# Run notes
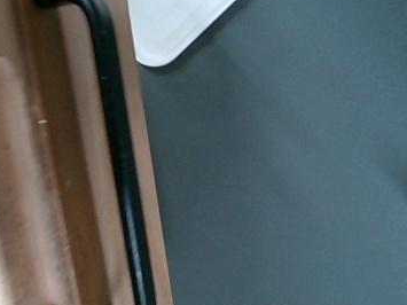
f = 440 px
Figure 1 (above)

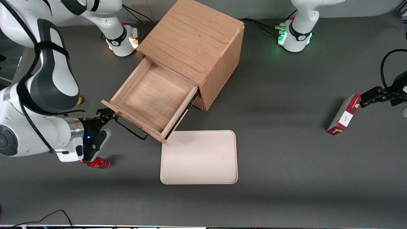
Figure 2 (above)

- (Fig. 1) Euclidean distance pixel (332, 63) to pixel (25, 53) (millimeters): 292
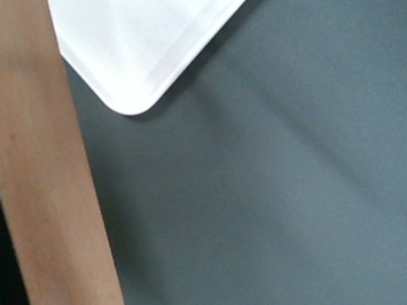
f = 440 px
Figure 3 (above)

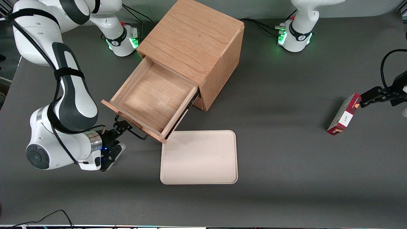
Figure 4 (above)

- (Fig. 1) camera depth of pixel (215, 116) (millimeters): 438
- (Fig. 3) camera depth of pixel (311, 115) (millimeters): 332
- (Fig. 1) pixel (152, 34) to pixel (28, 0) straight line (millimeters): 262
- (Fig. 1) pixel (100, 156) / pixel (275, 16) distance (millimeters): 246
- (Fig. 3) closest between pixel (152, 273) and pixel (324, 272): pixel (324, 272)
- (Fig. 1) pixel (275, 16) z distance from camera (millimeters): 402
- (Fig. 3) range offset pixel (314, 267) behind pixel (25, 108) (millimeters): 180
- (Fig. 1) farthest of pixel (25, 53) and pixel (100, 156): pixel (100, 156)
